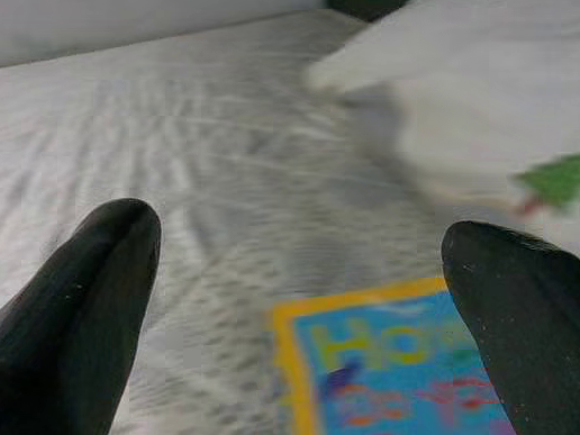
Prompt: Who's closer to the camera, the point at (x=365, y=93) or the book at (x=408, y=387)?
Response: the book at (x=408, y=387)

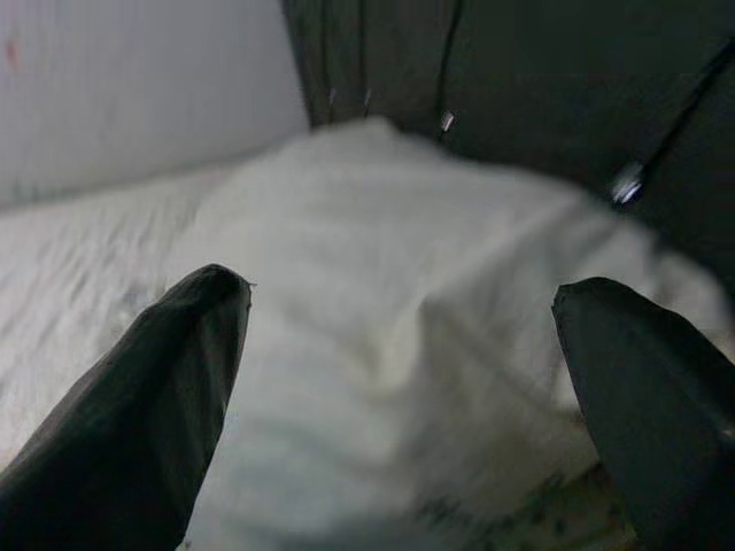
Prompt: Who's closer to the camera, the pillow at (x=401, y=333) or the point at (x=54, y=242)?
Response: the pillow at (x=401, y=333)

